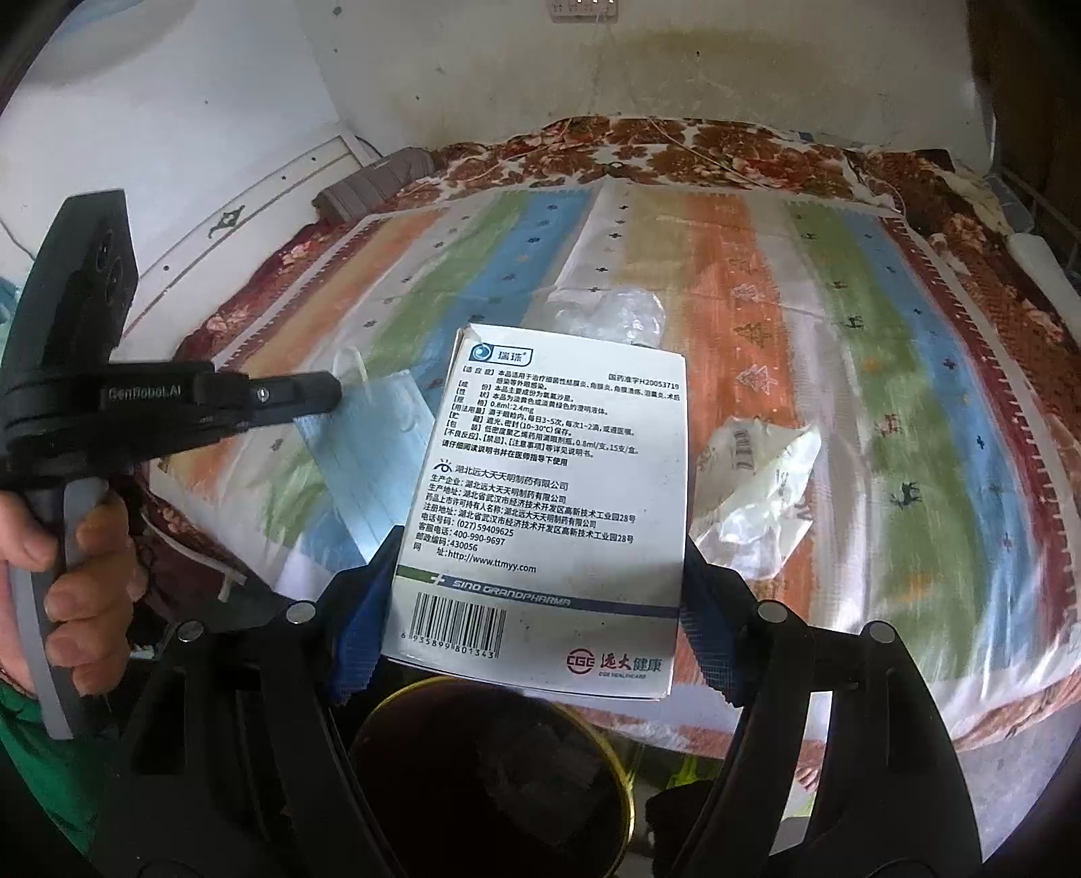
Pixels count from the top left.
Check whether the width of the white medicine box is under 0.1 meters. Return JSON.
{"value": true}
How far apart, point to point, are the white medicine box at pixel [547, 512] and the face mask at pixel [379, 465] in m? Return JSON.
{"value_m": 0.094}
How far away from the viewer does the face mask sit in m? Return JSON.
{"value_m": 0.164}
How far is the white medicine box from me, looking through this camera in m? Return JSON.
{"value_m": 0.100}
